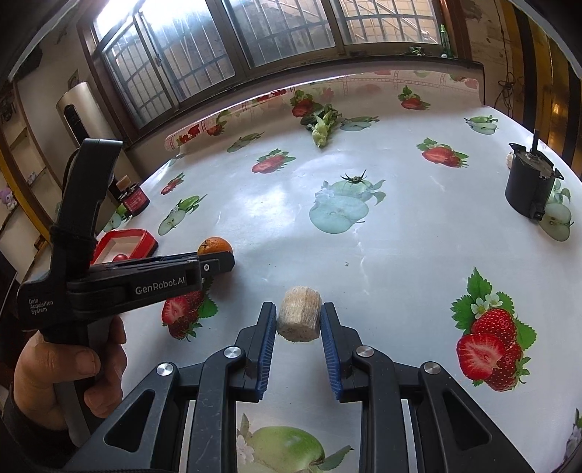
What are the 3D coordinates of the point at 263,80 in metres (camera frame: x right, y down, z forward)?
(-0.164, -0.919, 1.102)

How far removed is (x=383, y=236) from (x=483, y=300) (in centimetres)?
10.5

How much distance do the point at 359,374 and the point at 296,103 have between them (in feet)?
1.921

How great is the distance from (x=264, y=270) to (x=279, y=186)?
13.6 centimetres

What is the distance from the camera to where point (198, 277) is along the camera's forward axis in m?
0.127

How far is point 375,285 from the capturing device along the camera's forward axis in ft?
0.521

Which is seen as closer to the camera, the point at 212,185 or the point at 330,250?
the point at 330,250

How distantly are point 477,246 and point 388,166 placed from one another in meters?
0.155

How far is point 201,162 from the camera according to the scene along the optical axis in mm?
509

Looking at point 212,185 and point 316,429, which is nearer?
point 316,429

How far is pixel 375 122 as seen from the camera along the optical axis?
14.97 inches

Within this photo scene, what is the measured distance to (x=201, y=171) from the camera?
0.453 meters

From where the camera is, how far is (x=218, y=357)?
7.3cm

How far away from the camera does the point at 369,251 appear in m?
0.183

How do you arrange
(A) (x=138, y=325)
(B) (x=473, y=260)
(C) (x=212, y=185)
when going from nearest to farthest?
1. (B) (x=473, y=260)
2. (A) (x=138, y=325)
3. (C) (x=212, y=185)

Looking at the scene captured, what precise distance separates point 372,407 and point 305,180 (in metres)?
0.271

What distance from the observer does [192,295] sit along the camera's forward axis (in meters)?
0.209

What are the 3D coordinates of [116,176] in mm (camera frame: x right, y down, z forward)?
(-1517, -554, 1497)

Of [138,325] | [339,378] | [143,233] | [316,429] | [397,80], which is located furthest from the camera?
[397,80]

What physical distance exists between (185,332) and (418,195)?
0.269m

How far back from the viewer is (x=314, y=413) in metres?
0.108

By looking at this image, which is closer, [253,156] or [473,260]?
[473,260]

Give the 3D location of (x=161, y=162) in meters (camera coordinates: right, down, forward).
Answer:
(-1.174, -0.689, 1.747)
